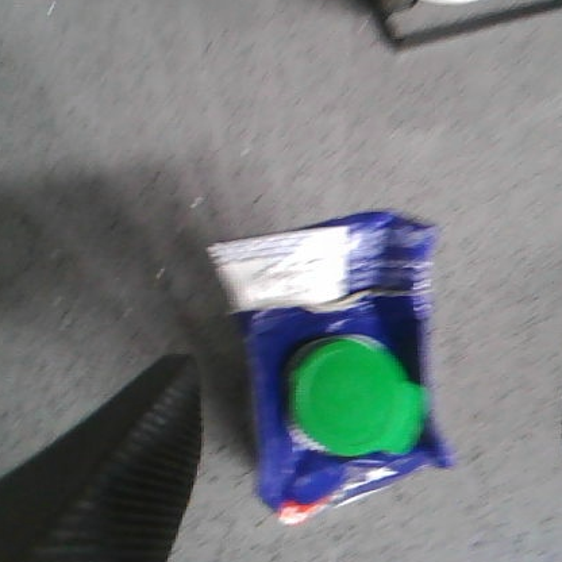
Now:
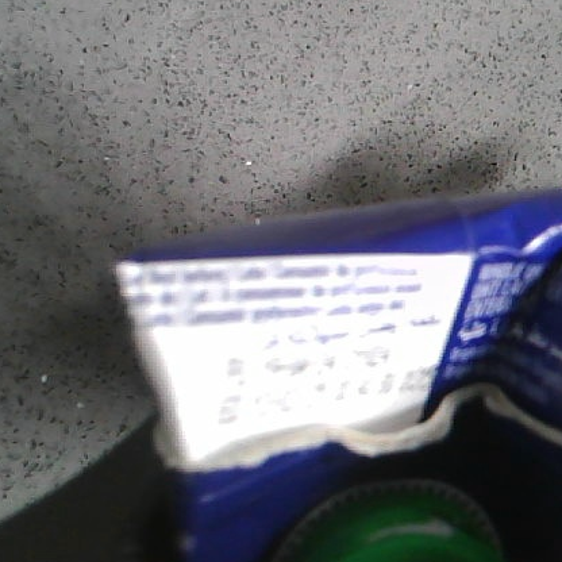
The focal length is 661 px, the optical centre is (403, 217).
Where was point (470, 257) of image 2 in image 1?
moved
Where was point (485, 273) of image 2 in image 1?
moved
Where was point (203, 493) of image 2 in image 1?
on the gripper
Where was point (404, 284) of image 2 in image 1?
moved
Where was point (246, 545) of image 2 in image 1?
on the gripper
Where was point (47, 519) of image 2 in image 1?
on the gripper
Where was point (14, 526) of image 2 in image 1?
on the gripper
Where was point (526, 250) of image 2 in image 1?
moved
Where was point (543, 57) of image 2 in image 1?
out of view
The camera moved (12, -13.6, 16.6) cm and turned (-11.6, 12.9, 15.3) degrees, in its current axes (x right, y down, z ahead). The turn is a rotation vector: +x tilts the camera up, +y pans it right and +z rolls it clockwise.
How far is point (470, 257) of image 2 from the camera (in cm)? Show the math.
Same point in image 1: it moved, so can't triangulate
Depth by eye ~ 7.1 cm
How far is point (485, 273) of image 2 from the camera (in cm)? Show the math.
Same point in image 1: it moved, so can't triangulate
Depth by eye ~ 7.3 cm
